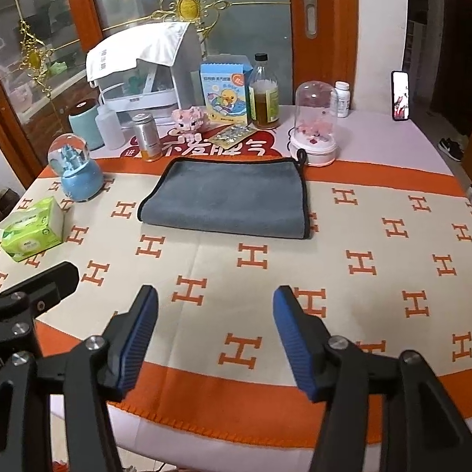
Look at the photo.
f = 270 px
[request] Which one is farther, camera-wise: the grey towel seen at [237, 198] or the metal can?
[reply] The metal can.
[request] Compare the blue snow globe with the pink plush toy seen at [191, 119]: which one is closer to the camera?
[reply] The blue snow globe.
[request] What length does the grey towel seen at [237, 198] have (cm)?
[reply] 29.3 centimetres.
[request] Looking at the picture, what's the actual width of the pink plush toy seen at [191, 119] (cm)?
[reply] 7.3 centimetres.
